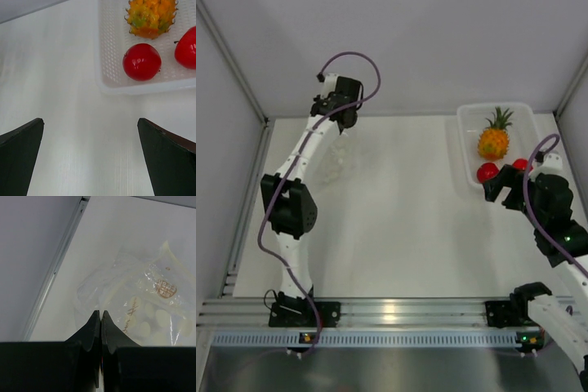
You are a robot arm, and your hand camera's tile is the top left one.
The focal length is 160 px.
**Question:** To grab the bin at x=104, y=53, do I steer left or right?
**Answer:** right

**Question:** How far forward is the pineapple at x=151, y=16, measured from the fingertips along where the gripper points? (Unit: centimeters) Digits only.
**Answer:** 24.1

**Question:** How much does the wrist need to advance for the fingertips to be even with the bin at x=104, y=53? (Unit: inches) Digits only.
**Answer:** 8.4

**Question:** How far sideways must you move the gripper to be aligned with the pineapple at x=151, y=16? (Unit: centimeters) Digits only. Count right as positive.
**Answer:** 11.6

